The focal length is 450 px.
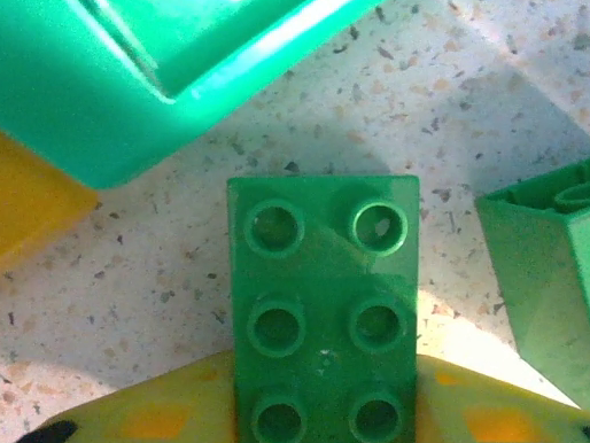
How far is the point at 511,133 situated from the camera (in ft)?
0.299

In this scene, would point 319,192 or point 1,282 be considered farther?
point 1,282

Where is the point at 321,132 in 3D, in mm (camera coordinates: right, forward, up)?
(6, 90, 18)

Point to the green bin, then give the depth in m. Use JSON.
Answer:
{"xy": [114, 100], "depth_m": 0.050}

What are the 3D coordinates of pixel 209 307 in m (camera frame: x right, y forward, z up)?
(-0.018, 0.095, -0.018)

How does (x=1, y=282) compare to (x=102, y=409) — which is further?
(x=1, y=282)

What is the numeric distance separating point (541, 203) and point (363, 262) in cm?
4.1

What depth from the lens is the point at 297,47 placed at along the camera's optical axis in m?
0.057

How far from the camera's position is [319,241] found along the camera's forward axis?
2.85 inches

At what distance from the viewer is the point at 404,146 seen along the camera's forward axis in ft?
0.299

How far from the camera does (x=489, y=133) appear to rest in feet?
0.299

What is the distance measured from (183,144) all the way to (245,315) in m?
0.030

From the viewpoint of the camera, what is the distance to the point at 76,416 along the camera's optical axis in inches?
2.63

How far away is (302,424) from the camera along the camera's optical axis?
73 millimetres

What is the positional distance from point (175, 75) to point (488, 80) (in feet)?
0.219

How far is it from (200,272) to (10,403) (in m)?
0.048

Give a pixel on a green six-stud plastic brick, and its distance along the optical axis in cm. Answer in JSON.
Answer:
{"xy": [323, 305], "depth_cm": 7.4}

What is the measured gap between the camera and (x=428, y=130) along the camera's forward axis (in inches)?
3.57
